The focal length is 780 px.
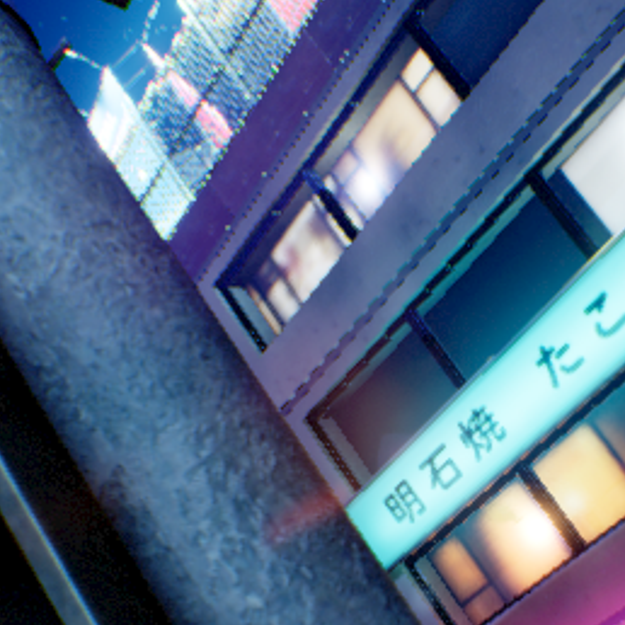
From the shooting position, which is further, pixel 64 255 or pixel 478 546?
pixel 478 546

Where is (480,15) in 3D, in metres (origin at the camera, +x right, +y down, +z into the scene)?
(2.56, -4.16, 12.24)

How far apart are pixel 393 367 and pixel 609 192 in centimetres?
441

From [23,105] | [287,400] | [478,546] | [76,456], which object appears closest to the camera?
[76,456]

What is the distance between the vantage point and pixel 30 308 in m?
0.86

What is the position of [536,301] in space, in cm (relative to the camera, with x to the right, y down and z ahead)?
(332, -17, 1140)

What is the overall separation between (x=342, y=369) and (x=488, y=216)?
3413mm

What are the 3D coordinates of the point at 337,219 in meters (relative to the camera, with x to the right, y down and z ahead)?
(0.51, -1.38, 13.21)

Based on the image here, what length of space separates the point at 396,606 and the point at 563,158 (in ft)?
37.2

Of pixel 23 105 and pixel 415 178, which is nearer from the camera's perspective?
pixel 23 105

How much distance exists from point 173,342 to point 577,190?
11.1 metres

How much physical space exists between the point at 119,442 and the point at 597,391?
10037mm

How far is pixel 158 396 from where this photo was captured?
2.56ft

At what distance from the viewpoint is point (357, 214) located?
44.8ft

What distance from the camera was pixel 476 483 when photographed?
1109 centimetres

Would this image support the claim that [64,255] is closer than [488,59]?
Yes

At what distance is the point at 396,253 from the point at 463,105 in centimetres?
226

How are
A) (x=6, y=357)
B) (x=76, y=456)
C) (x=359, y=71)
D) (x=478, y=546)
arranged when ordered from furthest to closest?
(x=359, y=71), (x=478, y=546), (x=6, y=357), (x=76, y=456)

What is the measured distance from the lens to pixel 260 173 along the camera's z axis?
14.2m

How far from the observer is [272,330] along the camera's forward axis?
48.6 feet

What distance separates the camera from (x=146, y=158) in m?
18.2

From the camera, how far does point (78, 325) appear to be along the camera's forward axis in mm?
828

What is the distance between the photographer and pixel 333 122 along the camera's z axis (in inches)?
522
